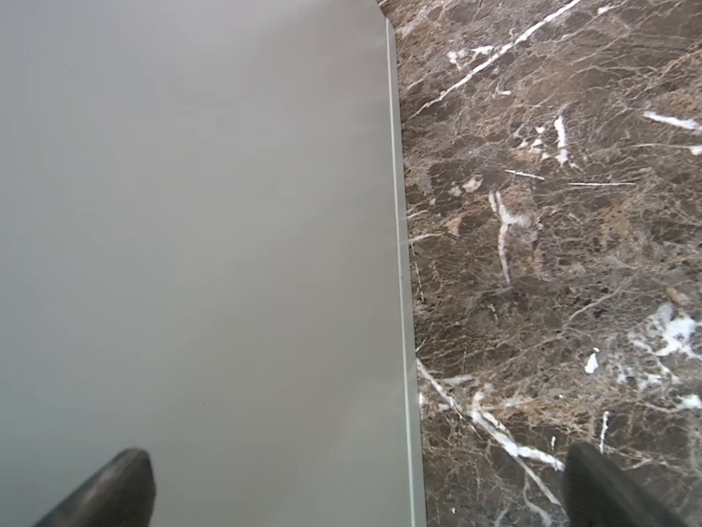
[request] I'm aiming for the marble near (669, 183): left or right from here?
[reply] right
[request] Would the marble near (669, 183) remain out ahead of the end effector after it moves 340 mm forward? Reply YES or NO.
[reply] NO
